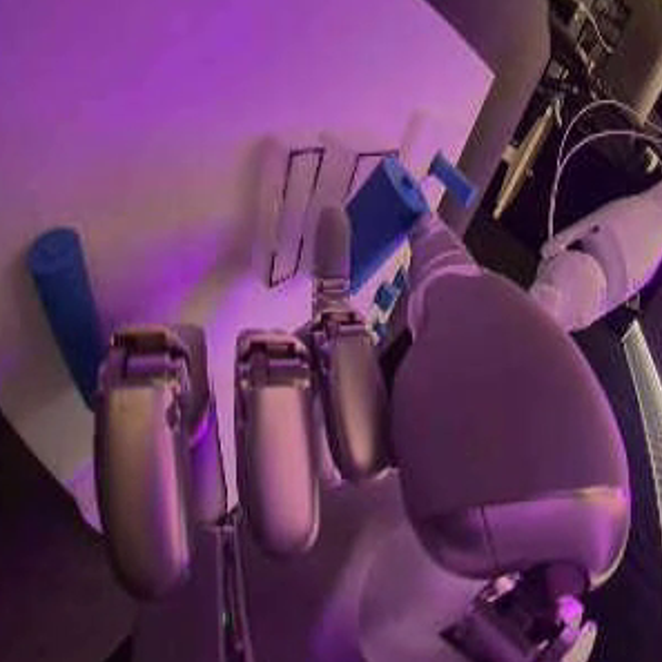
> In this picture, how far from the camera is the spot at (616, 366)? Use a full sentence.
The range from the camera to the spot at (616, 366) is 177.8 cm.
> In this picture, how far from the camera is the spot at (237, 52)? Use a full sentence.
The range from the camera to the spot at (237, 52) is 7.7 cm.
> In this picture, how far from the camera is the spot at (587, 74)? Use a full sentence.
The range from the camera to the spot at (587, 74) is 40.1 cm.
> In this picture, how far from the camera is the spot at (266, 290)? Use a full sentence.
The range from the camera to the spot at (266, 290) is 16.2 cm.
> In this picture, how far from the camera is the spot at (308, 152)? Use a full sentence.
The range from the camera to the spot at (308, 152) is 10.9 cm.
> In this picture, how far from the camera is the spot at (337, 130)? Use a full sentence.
The range from the camera to the spot at (337, 130) is 13.2 cm.
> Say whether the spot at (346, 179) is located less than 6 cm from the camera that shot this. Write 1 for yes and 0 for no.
0
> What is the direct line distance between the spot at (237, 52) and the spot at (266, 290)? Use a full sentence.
Between the spot at (237, 52) and the spot at (266, 290), the distance is 10.0 cm.
